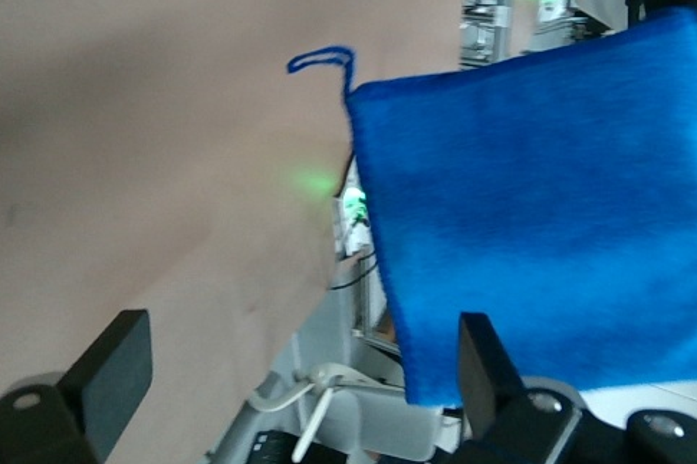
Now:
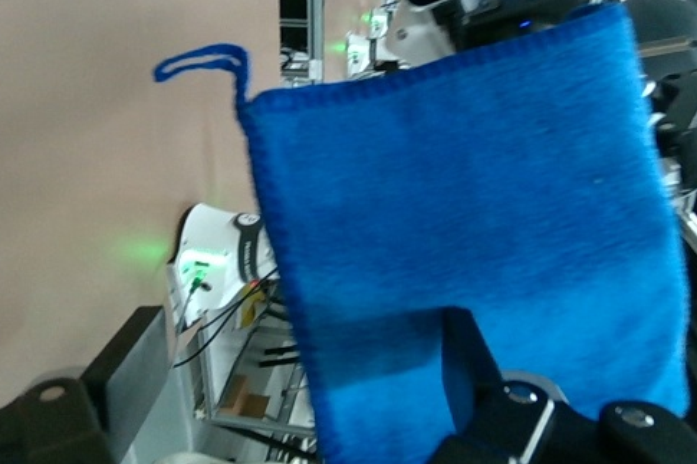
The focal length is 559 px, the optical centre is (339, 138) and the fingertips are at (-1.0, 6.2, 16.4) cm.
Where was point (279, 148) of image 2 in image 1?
[373, 127]
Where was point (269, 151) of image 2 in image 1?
[365, 129]
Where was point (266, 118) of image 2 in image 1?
[364, 104]
